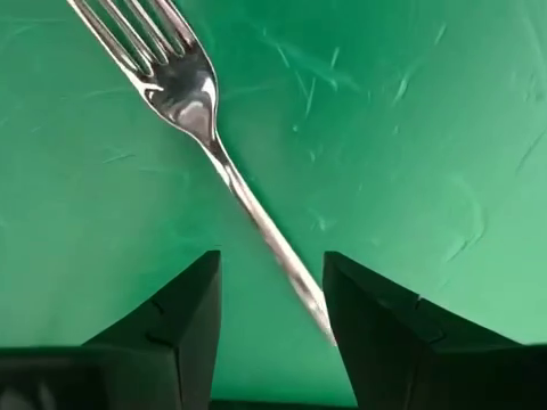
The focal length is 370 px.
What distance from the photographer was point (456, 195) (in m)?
0.159

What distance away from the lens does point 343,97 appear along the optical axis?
130 mm

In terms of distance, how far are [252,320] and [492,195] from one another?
0.413ft

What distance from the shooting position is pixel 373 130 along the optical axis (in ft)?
0.454

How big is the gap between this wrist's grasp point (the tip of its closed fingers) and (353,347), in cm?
3.1

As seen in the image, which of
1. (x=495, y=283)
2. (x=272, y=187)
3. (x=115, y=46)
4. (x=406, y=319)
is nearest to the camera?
(x=406, y=319)

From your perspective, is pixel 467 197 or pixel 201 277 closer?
pixel 201 277

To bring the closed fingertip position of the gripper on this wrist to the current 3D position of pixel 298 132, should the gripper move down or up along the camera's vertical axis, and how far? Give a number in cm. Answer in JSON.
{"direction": "up", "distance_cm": 4.4}

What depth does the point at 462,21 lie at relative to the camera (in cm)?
11.9

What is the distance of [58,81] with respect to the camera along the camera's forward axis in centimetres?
11.6

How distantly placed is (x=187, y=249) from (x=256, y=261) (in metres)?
0.032

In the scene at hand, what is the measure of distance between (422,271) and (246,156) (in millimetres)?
106

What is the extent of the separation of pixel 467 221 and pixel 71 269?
0.178 meters

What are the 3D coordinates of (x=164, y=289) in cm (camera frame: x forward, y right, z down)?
(7.6, -2.3, 1.8)

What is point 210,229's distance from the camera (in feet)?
0.516

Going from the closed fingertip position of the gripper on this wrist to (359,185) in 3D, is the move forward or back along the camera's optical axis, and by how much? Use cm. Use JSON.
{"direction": "forward", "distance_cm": 4.2}

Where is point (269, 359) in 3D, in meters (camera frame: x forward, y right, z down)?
(0.218, -0.003, 0.090)

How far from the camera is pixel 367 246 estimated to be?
0.563 ft

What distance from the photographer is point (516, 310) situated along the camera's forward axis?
210 mm

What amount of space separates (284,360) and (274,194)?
0.119m

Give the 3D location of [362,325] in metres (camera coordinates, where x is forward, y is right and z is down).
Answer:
(0.084, 0.020, 0.027)

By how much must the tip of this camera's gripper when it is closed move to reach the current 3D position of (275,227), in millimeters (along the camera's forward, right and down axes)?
(50, -2, -9)

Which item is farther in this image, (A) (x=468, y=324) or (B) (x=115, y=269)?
(B) (x=115, y=269)

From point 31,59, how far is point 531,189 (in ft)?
0.634

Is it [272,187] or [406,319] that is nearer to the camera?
[406,319]

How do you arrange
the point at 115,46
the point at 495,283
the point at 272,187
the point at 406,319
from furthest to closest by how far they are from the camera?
the point at 495,283 → the point at 272,187 → the point at 115,46 → the point at 406,319

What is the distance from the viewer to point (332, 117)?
0.134m
